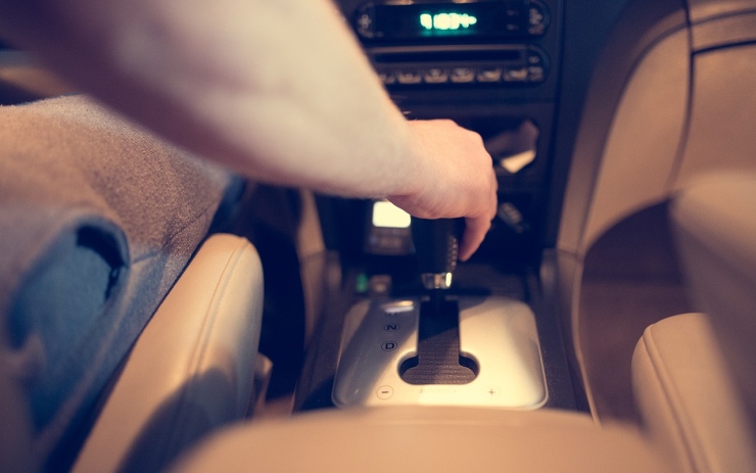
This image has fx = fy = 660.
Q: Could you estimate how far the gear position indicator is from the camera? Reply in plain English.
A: About 17.7 in from the camera.
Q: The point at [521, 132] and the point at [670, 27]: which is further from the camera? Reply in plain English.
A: the point at [521, 132]
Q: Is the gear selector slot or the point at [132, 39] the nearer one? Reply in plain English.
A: the point at [132, 39]
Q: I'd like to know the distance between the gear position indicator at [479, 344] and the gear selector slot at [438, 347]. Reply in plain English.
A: Around 1.1 in, point to point.
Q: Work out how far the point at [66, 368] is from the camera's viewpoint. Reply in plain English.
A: Approximately 10.3 in.
